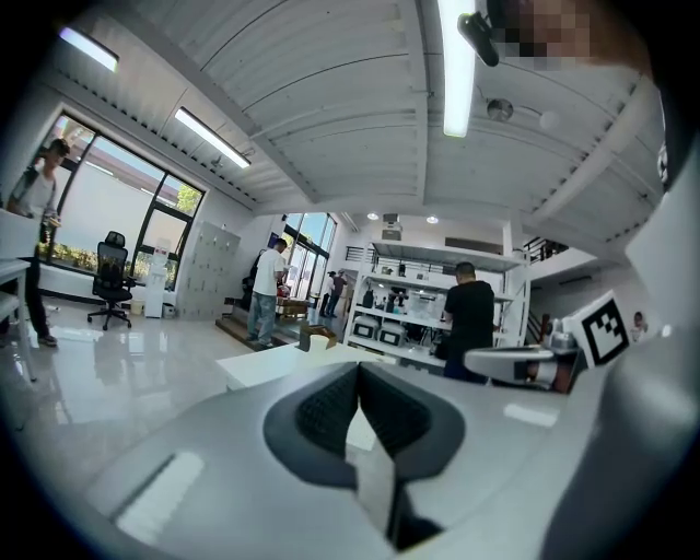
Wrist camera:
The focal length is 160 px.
- Can you tell how far the table seen at (268, 364) is from the camera, in m?
- About 0.59 m.
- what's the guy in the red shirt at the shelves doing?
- his shirt is black, not red; he's standing facing the shelves
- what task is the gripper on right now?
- unclear, jaws look closed over a white surface
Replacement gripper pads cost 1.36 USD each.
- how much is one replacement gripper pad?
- One replacement gripper pad costs 1.36 USD.
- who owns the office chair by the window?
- can't tell from the photo
